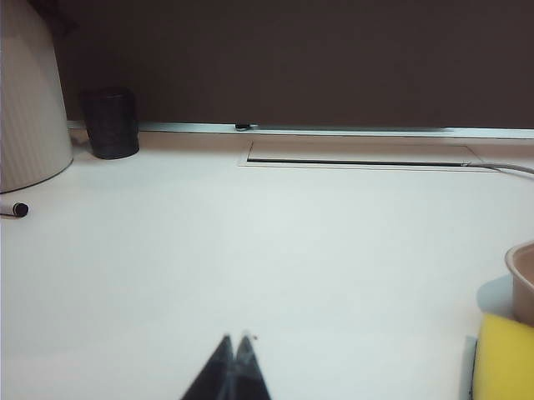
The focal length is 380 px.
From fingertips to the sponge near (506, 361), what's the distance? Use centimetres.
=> 21 cm
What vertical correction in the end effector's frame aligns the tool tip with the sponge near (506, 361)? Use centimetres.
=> down by 11 cm
